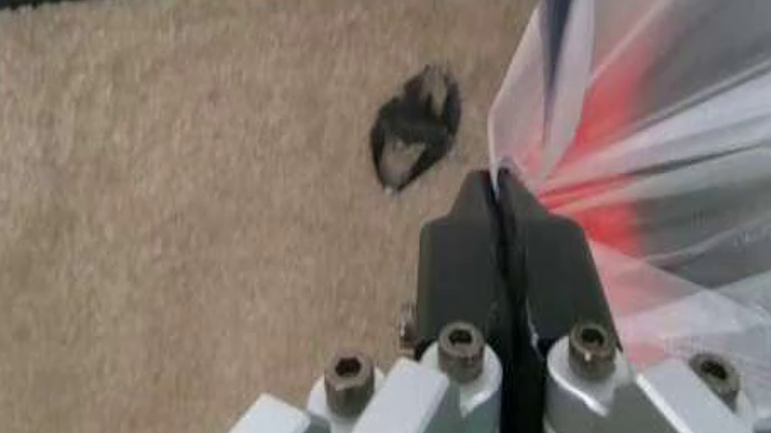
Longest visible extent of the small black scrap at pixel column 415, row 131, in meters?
Approximately 0.096 meters.
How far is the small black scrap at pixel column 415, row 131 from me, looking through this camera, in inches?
The depth is 19.5 inches.
